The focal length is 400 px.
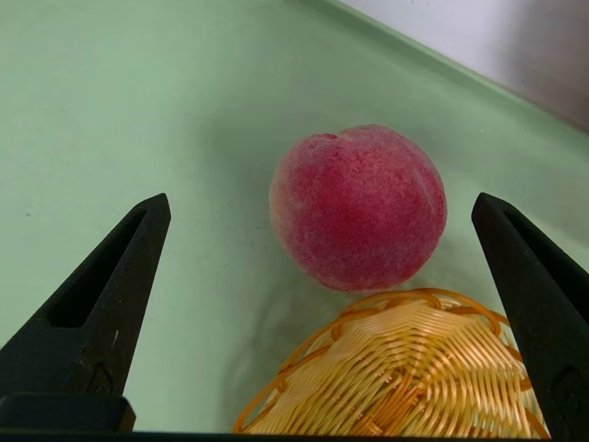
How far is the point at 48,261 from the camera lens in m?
0.23

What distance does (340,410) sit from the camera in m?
0.19

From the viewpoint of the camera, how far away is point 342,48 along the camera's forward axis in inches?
7.98

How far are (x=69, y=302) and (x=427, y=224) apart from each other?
114mm

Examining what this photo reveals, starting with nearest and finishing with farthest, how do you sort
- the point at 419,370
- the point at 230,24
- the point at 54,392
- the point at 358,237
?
the point at 54,392
the point at 358,237
the point at 419,370
the point at 230,24

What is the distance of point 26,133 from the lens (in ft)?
0.74

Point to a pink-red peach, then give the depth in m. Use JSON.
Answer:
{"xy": [359, 205], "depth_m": 0.134}

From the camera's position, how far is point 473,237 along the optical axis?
0.20 m

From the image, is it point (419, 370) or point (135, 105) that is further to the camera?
point (135, 105)

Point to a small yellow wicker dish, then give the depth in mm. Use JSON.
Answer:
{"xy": [411, 375], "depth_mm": 189}

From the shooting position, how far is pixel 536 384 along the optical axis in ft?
0.28

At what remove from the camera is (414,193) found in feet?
0.46

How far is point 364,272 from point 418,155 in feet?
0.16

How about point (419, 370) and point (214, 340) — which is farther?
point (214, 340)

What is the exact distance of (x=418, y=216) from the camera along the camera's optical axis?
0.460ft

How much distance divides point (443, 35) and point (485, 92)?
1.40 inches

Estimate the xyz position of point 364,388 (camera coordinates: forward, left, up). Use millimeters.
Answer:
(187, -33, -79)

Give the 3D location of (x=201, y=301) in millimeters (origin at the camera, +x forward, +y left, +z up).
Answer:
(217, 51, -44)

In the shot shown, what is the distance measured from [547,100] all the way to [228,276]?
7.14 inches
